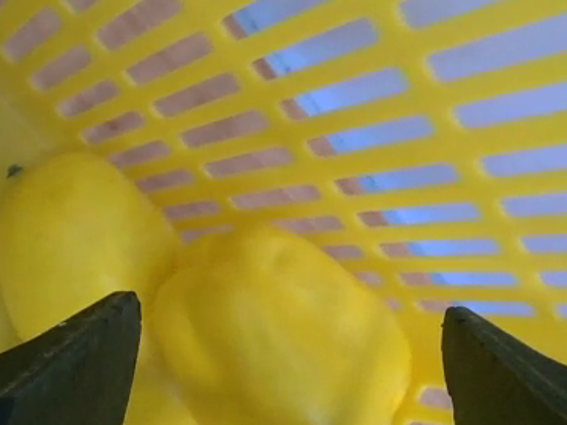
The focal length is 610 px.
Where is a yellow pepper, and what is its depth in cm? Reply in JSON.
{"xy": [287, 358], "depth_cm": 17.8}
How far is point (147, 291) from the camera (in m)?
0.21
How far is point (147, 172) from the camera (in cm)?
22.8
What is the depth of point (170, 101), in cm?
19.2
